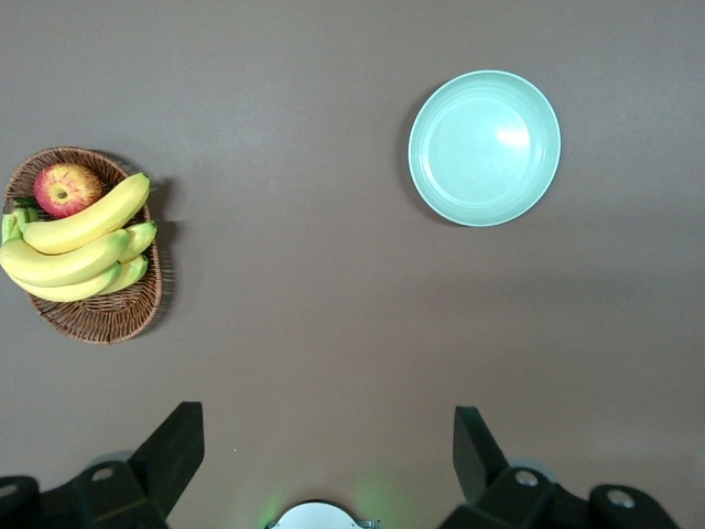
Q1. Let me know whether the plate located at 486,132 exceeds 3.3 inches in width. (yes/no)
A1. yes

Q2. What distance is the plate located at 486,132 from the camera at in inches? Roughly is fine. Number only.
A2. 22

